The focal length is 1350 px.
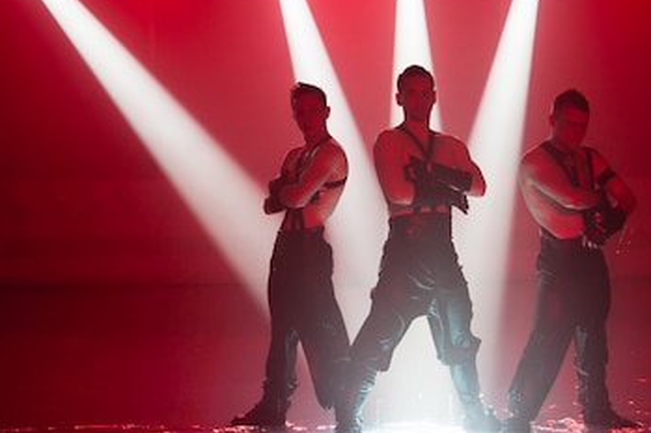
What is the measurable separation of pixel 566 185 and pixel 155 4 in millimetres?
7856

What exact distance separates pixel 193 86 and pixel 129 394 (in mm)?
5951

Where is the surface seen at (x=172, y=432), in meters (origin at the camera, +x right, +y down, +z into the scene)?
(-0.78, 1.10, 7.06)

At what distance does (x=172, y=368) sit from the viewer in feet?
29.2

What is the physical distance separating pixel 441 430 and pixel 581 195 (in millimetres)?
1494

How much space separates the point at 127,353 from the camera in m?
9.49

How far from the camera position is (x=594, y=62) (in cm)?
1343

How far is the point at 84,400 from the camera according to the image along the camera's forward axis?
25.9 ft

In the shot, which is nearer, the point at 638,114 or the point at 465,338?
the point at 465,338

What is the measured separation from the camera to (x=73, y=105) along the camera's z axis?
44.5 feet

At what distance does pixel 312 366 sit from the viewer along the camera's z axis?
6842 mm

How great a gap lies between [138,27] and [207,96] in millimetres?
964

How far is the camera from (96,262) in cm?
1341

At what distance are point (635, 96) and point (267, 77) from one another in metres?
3.70

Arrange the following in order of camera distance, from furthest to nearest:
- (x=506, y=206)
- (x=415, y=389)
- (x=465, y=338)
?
(x=506, y=206) > (x=415, y=389) > (x=465, y=338)

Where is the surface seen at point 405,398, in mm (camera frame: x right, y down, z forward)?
(476, 1076, 8055)

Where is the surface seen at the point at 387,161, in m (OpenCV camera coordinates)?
(0.29, -0.26, 6.43)

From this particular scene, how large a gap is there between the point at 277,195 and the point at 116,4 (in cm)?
723

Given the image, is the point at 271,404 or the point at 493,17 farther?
the point at 493,17

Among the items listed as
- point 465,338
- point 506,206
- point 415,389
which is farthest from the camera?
point 506,206

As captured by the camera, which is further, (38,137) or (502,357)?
(38,137)

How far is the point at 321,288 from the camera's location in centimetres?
684

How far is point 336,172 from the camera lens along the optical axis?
22.1ft
